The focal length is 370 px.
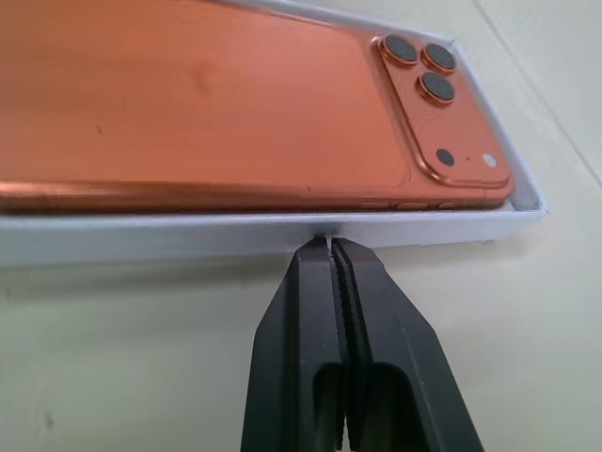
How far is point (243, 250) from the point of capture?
9.8cm

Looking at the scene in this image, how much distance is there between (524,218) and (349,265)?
0.259 ft

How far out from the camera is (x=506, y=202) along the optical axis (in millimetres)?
131

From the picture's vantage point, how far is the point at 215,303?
3.71 inches

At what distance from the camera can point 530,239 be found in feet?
0.487

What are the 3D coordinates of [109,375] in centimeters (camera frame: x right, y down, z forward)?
(-4.2, 3.4, 8.3)

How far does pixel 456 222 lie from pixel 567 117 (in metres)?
0.156

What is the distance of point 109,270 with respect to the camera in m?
0.090

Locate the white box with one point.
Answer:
[189, 236]

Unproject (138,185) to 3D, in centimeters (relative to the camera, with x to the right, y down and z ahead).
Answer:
(-3.4, -0.8, 7.9)

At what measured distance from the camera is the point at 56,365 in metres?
0.081

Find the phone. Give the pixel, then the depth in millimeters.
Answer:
(208, 104), 97 millimeters

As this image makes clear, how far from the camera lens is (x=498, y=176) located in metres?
0.123

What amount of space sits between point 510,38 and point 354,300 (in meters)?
0.251

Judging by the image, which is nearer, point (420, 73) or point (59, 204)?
point (59, 204)

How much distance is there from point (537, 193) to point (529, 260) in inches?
1.05

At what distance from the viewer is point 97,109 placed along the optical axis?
0.280 feet

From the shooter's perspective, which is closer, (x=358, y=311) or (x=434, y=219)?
(x=358, y=311)

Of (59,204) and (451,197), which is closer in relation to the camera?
(59,204)
